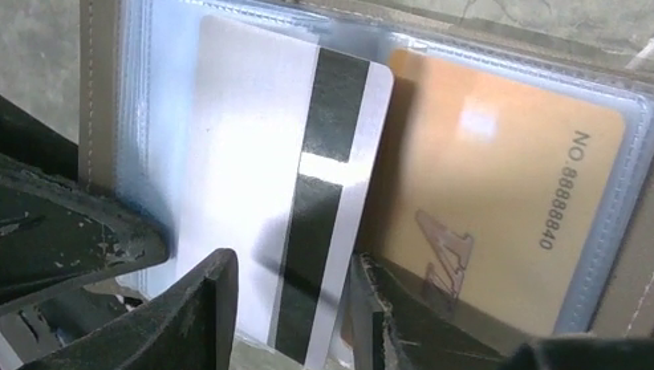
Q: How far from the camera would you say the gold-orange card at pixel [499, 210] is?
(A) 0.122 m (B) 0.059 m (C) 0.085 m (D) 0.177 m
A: A
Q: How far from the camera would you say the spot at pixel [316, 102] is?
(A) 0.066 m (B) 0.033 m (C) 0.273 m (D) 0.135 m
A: D
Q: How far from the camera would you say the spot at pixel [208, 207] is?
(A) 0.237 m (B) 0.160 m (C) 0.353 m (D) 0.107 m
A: B
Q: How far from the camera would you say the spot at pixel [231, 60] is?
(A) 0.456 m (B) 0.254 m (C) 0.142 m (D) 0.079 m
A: C
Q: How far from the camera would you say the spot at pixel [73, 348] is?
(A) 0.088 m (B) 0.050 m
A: A
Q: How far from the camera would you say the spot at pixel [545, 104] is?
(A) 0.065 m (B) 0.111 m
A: B
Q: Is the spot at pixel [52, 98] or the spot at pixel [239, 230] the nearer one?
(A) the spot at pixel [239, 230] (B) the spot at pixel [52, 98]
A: A
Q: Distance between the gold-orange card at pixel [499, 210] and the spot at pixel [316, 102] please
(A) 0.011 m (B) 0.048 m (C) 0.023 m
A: B
